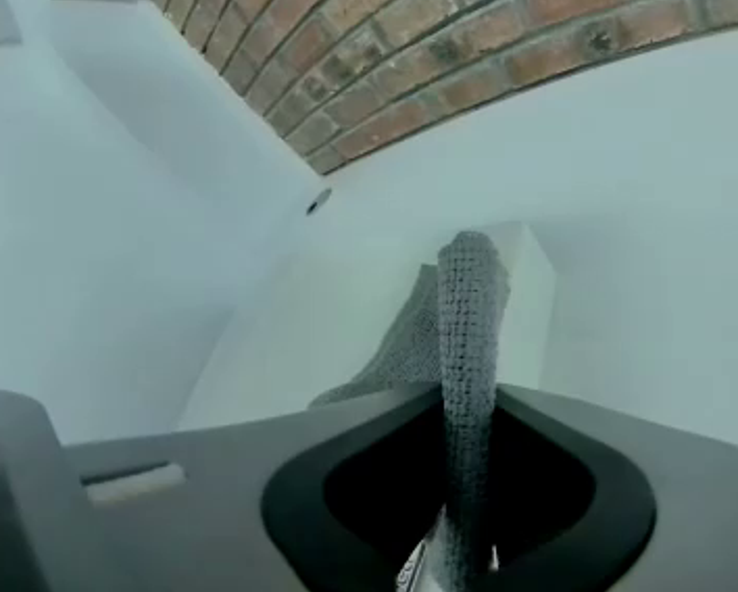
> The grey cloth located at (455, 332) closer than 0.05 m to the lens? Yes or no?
no
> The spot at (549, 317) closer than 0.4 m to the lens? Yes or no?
yes
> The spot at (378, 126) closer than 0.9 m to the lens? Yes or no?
yes
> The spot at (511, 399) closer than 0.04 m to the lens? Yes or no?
no
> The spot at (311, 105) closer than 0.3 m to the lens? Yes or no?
no
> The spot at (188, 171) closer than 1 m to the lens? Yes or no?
yes
